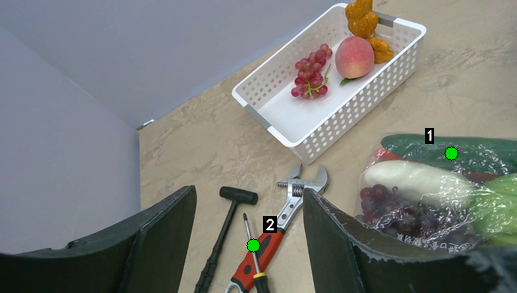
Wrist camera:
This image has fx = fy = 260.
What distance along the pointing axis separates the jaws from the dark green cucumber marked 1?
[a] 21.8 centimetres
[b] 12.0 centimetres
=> b
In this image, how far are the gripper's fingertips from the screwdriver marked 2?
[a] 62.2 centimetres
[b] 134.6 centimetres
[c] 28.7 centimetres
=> c
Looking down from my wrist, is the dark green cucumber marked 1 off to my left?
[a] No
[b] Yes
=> a
